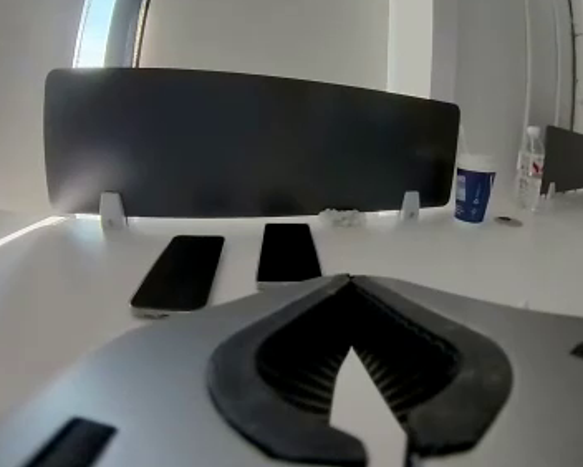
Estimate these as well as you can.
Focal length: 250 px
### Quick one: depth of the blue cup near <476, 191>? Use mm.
The blue cup near <476, 191> sits about 389 mm away.

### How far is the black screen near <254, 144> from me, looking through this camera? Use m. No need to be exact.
Roughly 0.39 m from the viewpoint.

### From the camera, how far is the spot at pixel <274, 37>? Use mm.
Its depth is about 519 mm.

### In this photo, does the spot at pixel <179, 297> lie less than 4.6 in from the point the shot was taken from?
no

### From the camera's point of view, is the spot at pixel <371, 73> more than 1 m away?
no

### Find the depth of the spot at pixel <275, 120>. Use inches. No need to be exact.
Around 15 in.

